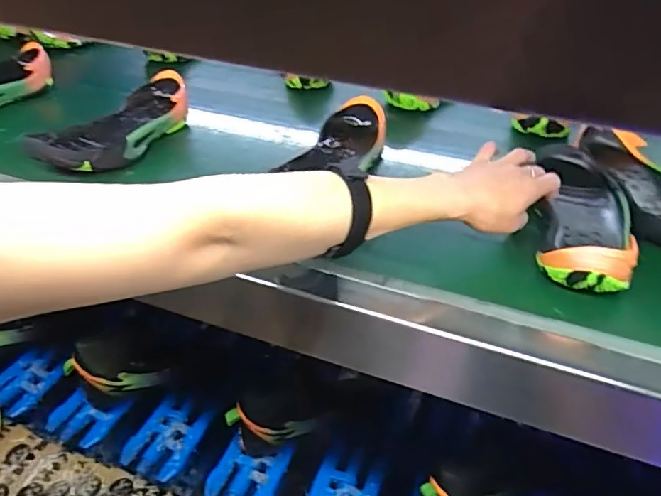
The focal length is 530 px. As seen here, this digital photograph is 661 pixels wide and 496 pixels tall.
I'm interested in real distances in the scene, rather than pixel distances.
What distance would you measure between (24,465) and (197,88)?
613 mm

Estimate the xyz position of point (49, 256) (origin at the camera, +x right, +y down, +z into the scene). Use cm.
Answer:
(-14.2, 0.4, 26.8)

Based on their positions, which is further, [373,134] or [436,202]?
[373,134]

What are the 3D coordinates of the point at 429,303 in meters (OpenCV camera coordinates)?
(0.089, 0.049, 0.475)

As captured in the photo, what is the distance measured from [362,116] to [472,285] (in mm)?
298

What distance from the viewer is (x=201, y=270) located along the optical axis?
1.191ft

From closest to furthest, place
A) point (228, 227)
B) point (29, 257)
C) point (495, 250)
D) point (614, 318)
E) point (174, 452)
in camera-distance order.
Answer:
point (29, 257) → point (228, 227) → point (614, 318) → point (495, 250) → point (174, 452)

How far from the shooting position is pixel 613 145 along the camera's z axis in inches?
26.20

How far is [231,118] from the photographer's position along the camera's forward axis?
0.871 m

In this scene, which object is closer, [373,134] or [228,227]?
[228,227]

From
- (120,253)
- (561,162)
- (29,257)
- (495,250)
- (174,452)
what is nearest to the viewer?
(29,257)

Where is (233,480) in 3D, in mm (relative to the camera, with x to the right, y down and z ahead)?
(-138, 333, 762)

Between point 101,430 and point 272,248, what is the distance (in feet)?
2.002

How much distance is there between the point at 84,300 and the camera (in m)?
0.305

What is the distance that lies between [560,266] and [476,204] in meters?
0.090

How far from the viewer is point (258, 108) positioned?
0.883 m

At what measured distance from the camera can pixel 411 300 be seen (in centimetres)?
47.8

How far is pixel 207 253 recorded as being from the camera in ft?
1.174

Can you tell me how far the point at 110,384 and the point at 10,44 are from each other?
0.724 metres

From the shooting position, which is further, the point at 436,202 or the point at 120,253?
the point at 436,202

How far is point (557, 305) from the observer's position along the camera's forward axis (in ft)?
1.585

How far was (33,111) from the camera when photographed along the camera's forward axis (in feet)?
2.651

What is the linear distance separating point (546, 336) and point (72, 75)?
0.985 metres
